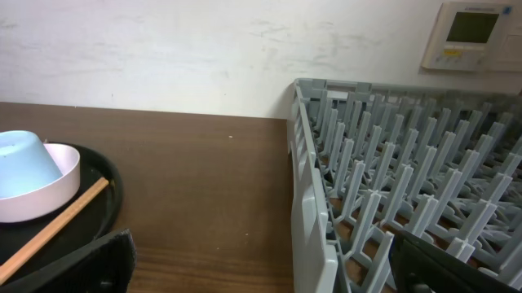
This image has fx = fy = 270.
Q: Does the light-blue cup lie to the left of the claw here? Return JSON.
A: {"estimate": true}
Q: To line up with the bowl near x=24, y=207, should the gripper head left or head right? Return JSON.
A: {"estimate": "left"}
